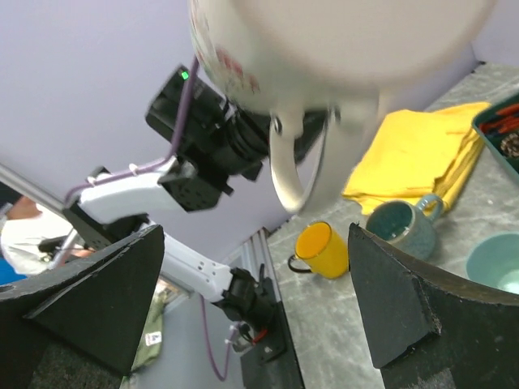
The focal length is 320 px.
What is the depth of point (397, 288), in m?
0.093
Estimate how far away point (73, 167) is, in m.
0.745
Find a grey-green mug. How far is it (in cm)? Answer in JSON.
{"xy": [399, 222], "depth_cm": 55.9}
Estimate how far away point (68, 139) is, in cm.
71.3
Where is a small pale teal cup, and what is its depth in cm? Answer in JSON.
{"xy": [492, 262], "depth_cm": 43.2}
